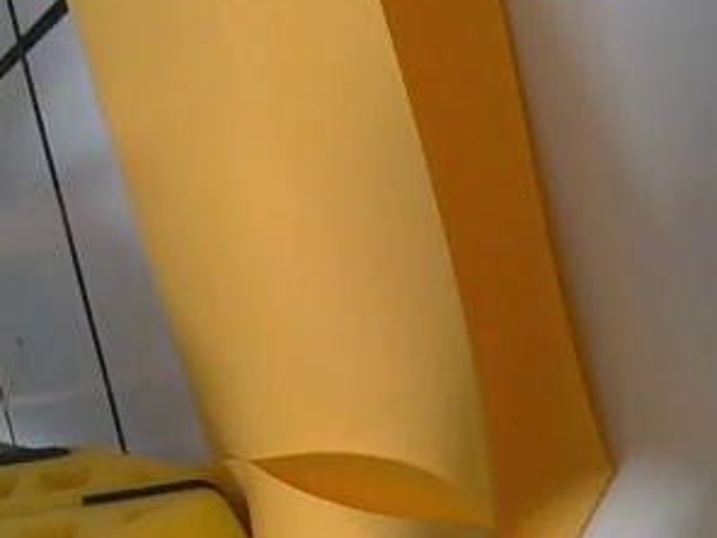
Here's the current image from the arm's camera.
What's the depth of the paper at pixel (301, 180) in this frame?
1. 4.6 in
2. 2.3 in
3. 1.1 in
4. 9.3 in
1
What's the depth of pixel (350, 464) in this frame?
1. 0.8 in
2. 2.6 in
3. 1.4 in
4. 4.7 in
4
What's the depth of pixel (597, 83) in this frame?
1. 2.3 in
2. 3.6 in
2
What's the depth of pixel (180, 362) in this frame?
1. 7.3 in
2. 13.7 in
1
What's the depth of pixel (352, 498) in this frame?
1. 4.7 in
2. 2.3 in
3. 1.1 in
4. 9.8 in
1
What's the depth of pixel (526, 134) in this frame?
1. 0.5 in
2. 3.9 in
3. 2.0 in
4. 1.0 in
2
